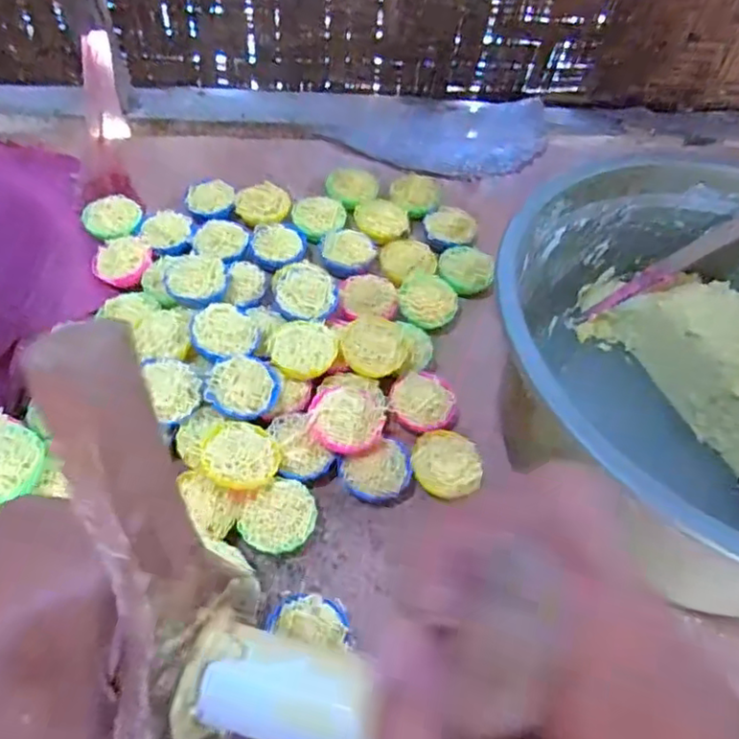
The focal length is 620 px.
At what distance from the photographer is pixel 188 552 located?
194mm

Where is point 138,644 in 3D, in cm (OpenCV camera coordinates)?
(-6.8, 8.1, 18.2)

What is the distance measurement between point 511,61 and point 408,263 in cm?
42.7

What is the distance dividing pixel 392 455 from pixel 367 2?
0.652 meters

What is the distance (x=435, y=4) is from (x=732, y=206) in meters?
0.485

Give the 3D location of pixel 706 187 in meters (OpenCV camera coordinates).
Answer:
(0.318, -0.172, 0.594)

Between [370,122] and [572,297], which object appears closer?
[572,297]

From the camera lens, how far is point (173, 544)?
0.612 ft

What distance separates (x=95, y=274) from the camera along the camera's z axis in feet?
2.051

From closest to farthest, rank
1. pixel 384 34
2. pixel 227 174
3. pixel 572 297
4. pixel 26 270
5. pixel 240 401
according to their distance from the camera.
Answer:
pixel 240 401 < pixel 26 270 < pixel 572 297 < pixel 227 174 < pixel 384 34

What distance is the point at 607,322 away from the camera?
664 mm

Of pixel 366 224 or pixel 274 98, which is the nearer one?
pixel 366 224

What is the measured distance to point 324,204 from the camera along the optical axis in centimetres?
70.5

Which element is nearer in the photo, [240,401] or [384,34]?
[240,401]

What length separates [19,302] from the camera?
0.575 metres

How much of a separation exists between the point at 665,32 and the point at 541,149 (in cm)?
24.8

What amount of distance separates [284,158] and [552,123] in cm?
41.4

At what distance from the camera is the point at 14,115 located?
33.41 inches

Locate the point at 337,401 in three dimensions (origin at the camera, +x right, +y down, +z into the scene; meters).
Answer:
(-0.027, 0.026, 0.518)

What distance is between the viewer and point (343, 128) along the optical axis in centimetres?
85.2

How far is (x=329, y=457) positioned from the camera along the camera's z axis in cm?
50.9

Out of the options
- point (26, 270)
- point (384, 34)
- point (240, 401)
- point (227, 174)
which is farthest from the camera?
point (384, 34)

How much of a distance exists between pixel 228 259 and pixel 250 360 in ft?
0.498
